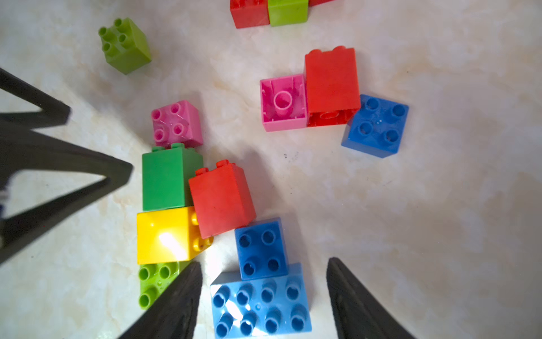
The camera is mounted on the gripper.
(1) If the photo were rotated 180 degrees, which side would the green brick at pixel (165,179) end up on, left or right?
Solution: right
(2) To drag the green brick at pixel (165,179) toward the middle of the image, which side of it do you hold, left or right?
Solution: right
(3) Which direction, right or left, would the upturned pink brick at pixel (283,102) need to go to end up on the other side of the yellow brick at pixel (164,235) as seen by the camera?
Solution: left
